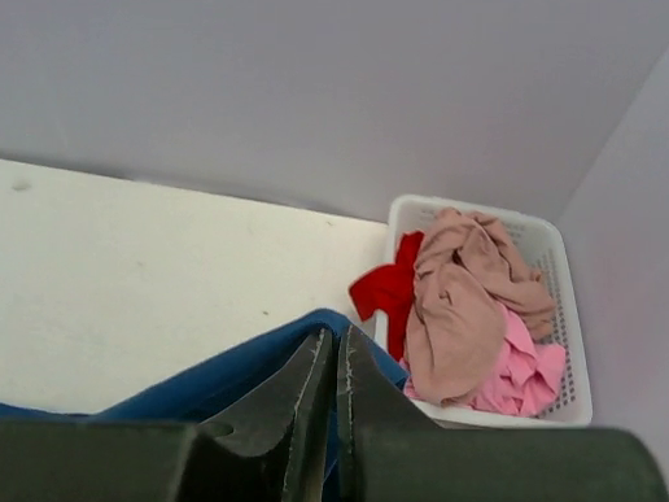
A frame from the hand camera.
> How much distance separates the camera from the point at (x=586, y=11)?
0.580 m.
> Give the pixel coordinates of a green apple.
I can't tell, because I don't see any green apple.
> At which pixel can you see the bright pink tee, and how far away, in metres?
(x=520, y=376), 0.613 m
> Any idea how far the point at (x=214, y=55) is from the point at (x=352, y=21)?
0.193 m.
